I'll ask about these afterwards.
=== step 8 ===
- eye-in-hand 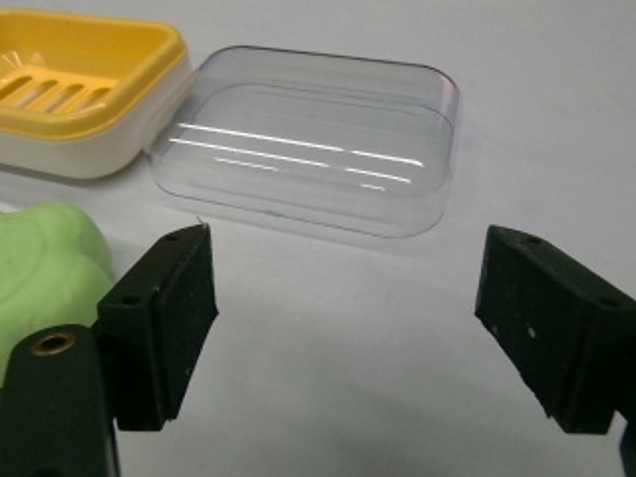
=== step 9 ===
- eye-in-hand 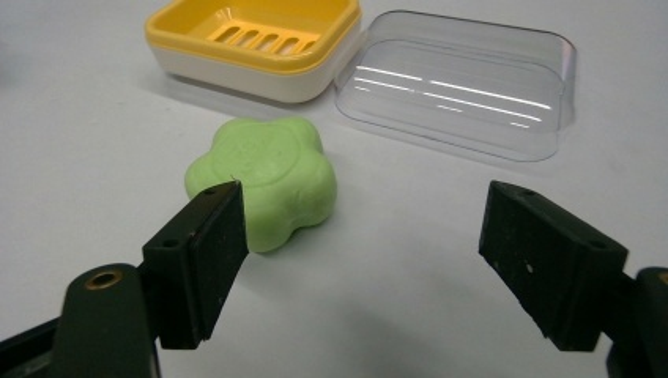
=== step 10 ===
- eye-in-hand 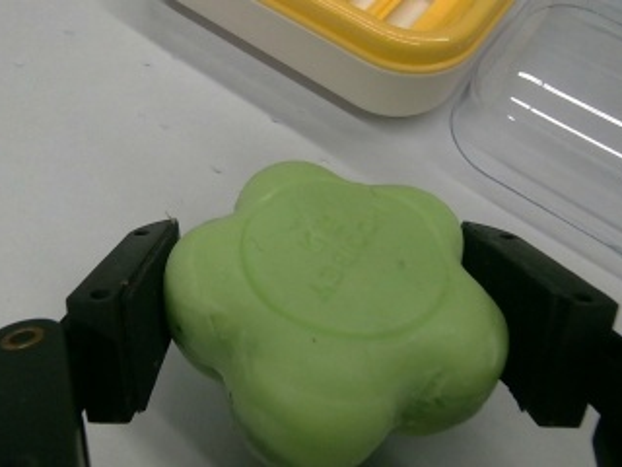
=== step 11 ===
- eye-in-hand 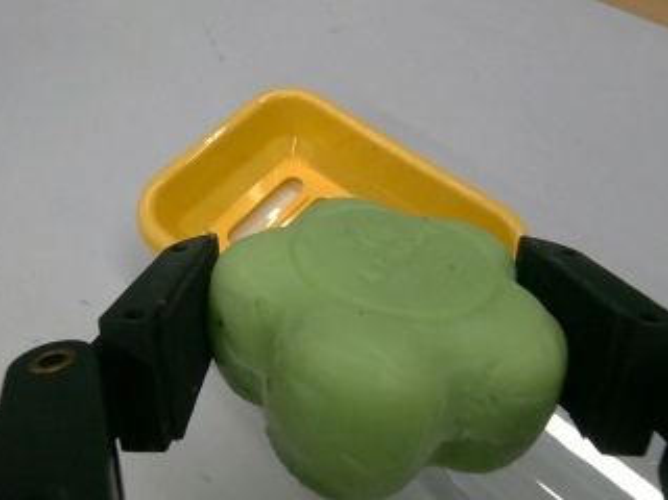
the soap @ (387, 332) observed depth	6.5cm
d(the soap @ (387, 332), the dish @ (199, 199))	13.9cm
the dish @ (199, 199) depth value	18.5cm
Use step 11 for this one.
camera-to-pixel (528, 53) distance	26.0cm
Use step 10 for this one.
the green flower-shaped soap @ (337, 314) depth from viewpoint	6.6cm
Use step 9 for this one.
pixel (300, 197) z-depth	13.7cm
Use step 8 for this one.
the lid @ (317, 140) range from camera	20.7cm
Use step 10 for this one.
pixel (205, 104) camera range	14.6cm
